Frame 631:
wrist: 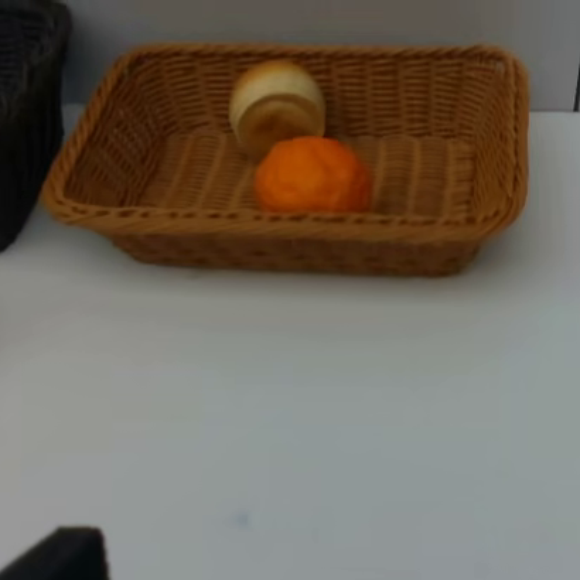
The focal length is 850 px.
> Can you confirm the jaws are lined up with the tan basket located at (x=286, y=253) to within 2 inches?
no
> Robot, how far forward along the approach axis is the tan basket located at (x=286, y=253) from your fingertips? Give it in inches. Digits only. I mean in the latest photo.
16.6
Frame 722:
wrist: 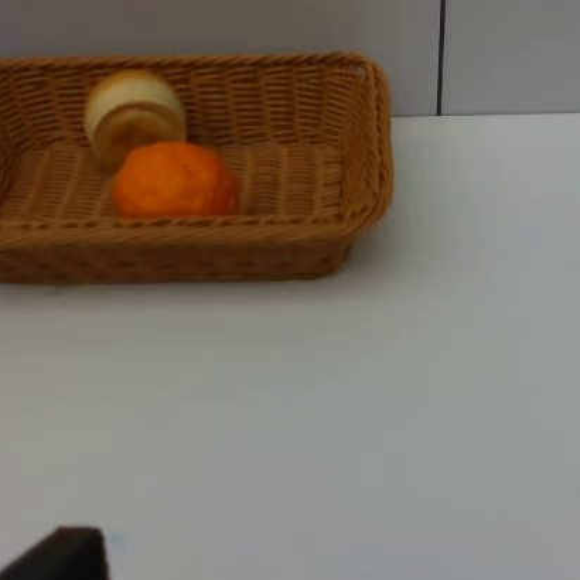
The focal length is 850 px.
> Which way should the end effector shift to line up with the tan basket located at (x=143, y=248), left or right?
left
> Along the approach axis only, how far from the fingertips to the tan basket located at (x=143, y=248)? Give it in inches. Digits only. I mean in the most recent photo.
15.0
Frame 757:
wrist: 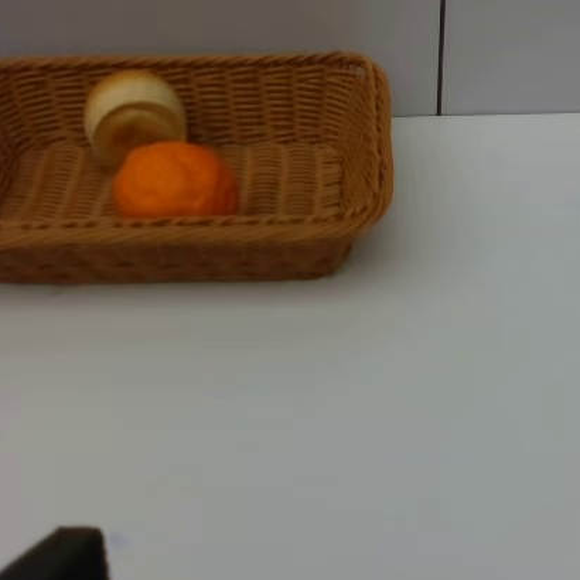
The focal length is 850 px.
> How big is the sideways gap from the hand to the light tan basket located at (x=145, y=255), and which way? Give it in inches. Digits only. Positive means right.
-5.6
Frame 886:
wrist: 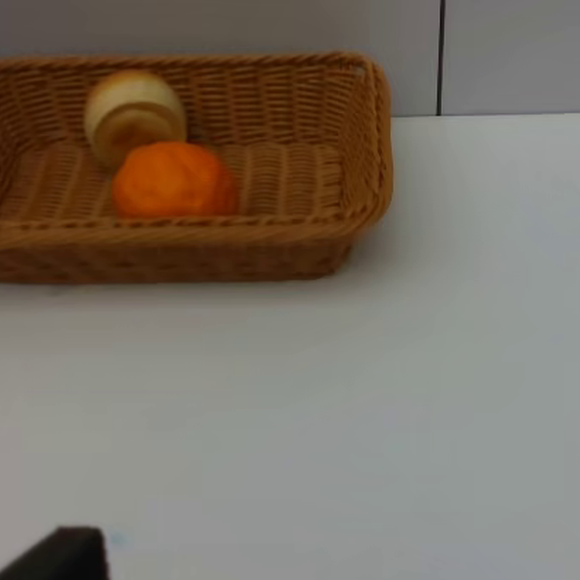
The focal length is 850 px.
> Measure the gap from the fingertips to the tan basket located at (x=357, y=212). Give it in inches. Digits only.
15.1
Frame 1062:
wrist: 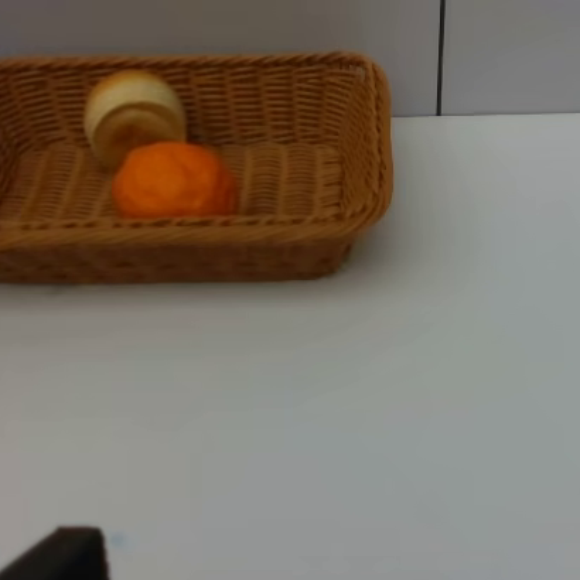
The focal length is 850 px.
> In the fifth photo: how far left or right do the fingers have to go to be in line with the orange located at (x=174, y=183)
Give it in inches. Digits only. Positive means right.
-4.8
